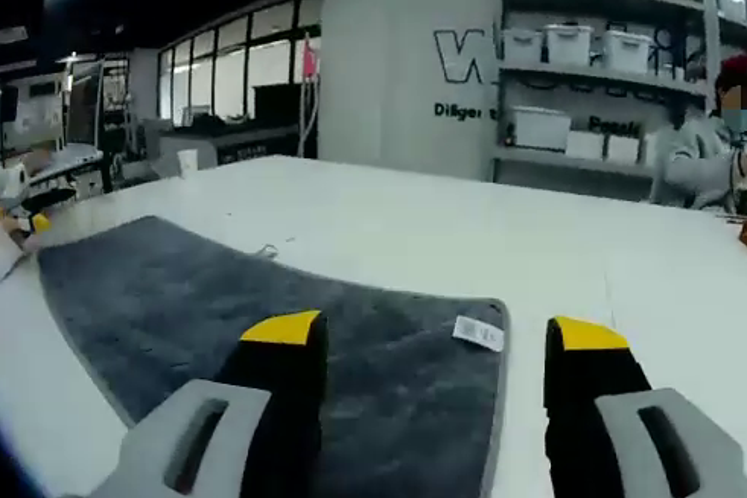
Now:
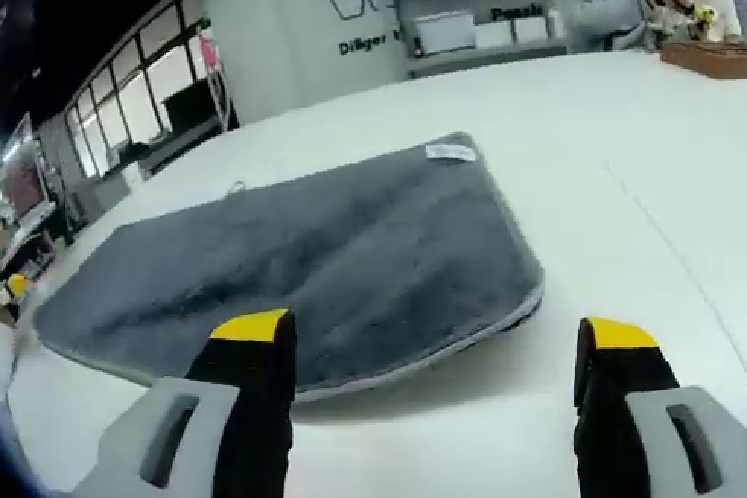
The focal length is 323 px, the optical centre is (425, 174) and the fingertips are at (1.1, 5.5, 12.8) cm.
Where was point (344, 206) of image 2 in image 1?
[348, 346]
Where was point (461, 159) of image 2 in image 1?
[486, 346]
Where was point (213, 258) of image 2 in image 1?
[213, 328]
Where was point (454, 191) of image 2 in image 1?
[462, 383]
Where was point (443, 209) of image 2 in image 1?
[441, 406]
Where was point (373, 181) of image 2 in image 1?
[391, 333]
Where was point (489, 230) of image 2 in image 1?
[470, 450]
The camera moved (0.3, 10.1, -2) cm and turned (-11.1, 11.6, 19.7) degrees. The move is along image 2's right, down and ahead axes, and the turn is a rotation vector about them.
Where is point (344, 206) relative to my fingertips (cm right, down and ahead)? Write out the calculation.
Match in image 1: (348, 346)
Lens distortion: too large to triangulate
Depth by eye ≈ 28.6 cm
Right of the camera ≈ -7.4 cm
Down from the camera ≈ 2.9 cm
From the fingertips = (right, down, depth) - fingertips = (-7.4, 2.9, 28.6) - (1.1, 5.5, 12.8) = (-8.5, -2.6, 15.8) cm
Between the fingers? no
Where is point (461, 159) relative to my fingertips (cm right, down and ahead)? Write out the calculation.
Match in image 1: (486, 346)
Lens distortion: too large to triangulate
Depth by eye ≈ 33.3 cm
Right of the camera = (x - centre x) * depth / focal length = (461 - 425) * 33.3 / 323 = 3.7 cm
Down from the camera = (y - centre y) * depth / focal length = (159 - 174) * 33.3 / 323 = -1.5 cm
From the fingertips = (right, down, depth) - fingertips = (3.7, -1.5, 33.3) - (1.1, 5.5, 12.8) = (2.6, -7.0, 20.5) cm
Between the fingers? no
